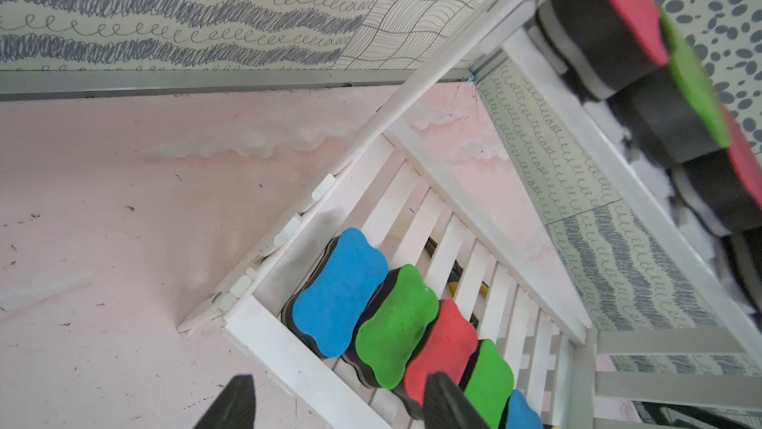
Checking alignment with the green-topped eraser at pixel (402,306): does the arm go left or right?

right

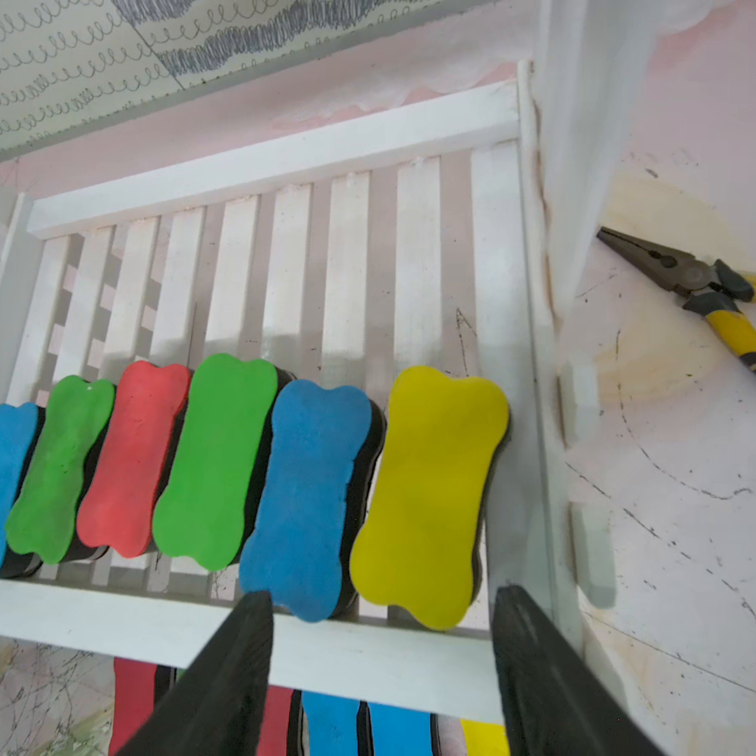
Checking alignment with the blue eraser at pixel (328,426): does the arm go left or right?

left

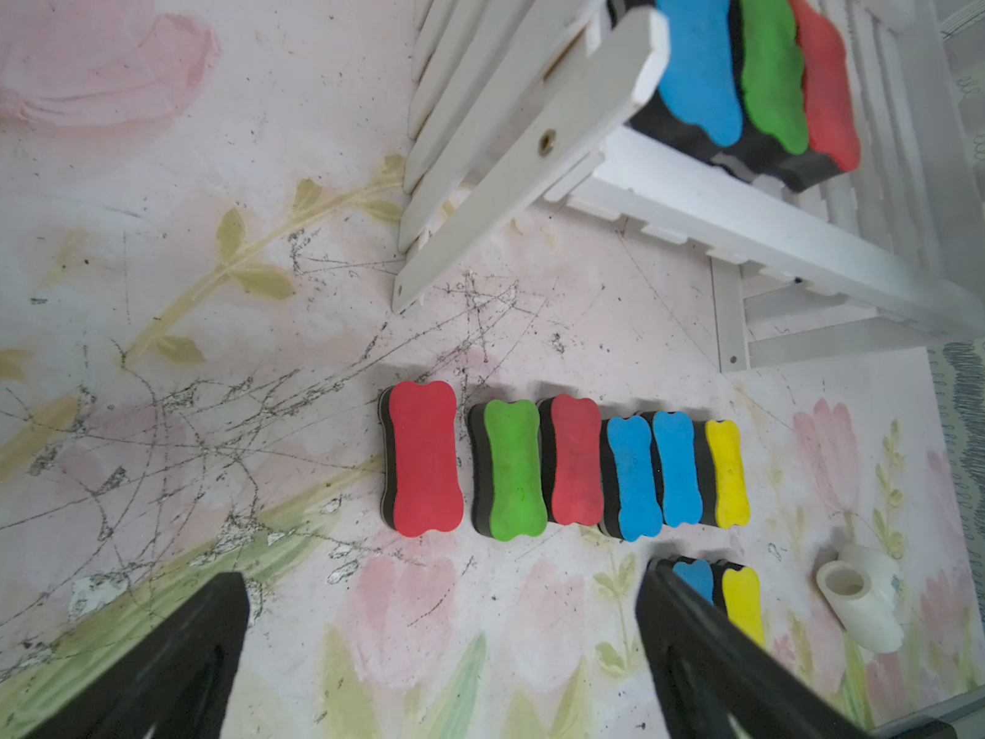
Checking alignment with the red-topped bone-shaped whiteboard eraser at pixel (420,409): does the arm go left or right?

left

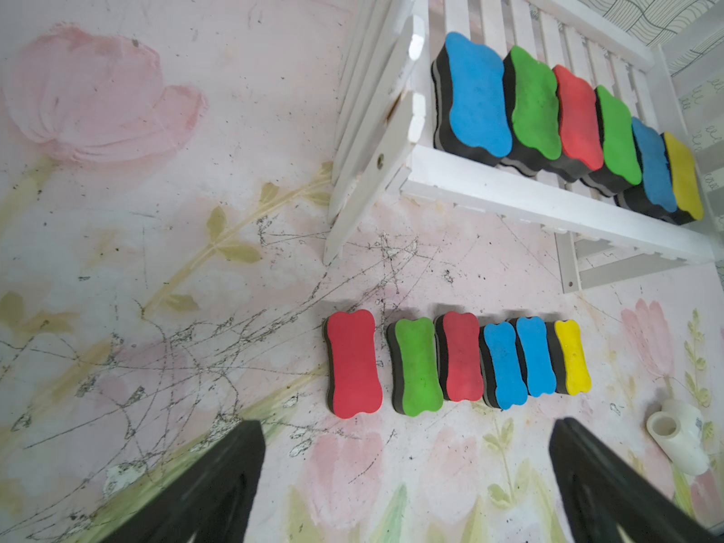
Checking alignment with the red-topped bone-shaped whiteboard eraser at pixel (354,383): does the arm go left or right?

left

